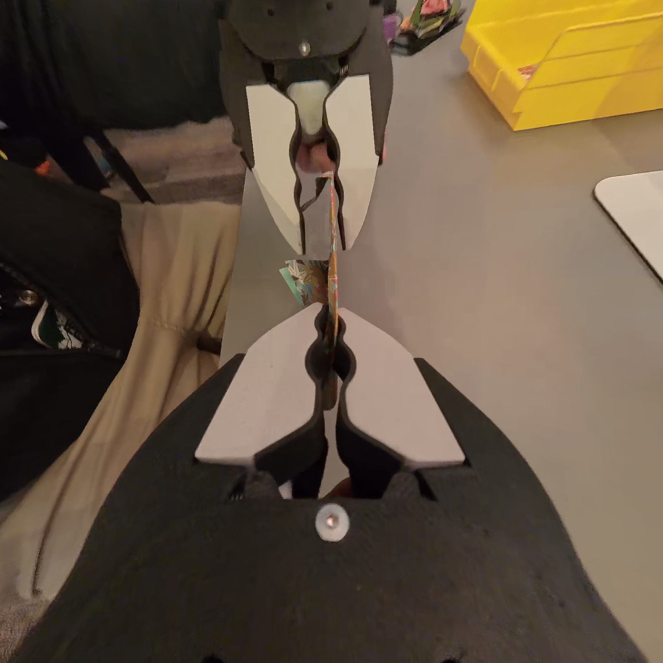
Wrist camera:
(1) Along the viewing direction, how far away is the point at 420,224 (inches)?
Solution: 12.5 inches
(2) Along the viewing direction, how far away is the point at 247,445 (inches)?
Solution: 2.6 inches
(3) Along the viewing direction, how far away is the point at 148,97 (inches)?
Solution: 10.1 inches
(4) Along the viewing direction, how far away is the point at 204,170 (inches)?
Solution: 64.9 inches
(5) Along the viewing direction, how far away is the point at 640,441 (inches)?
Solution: 7.8 inches
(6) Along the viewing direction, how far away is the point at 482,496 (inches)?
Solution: 2.2 inches
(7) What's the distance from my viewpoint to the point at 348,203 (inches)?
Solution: 6.6 inches
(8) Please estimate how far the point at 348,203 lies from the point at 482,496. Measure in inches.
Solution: 6.2 inches
